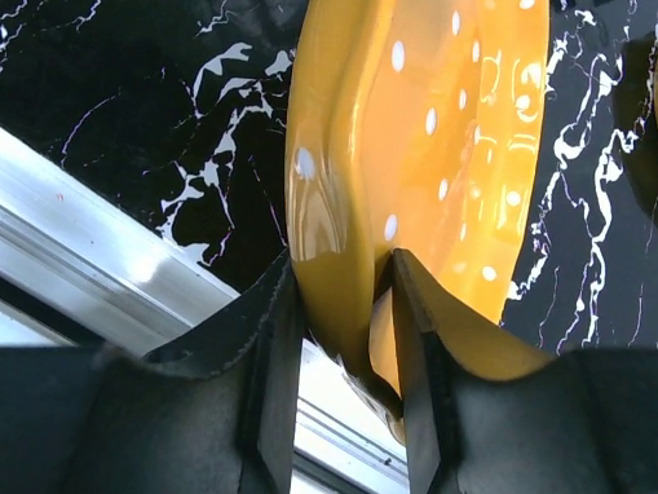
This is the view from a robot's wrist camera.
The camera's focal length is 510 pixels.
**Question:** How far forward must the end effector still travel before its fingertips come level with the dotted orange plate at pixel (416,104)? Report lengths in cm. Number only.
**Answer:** 4.3

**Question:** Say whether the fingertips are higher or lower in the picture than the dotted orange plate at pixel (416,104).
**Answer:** lower

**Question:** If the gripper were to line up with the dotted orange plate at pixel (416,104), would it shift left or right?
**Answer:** right

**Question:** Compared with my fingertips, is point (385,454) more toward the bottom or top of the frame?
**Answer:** bottom

